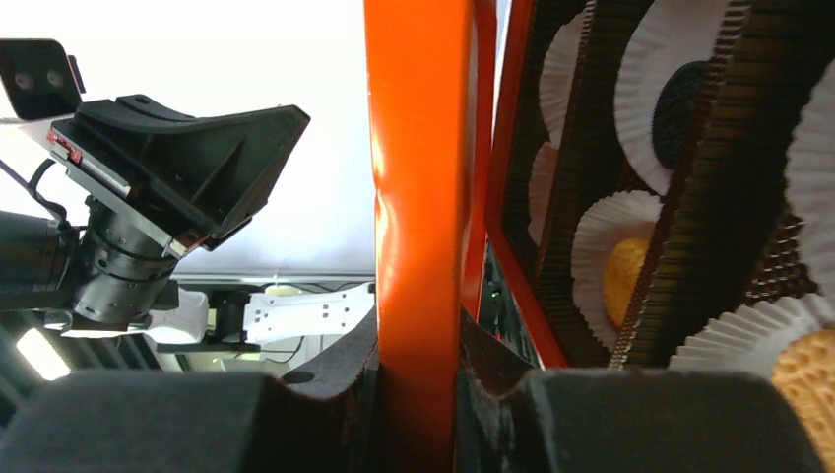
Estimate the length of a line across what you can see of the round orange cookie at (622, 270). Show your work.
Real span ≈ 4.7 cm
Opposite edges: (607, 314), (633, 239)
Apparent span = √((633 - 607)² + (314 - 239)²) = 79 px
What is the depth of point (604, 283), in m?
0.25
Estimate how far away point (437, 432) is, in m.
0.09
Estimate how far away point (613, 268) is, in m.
0.24
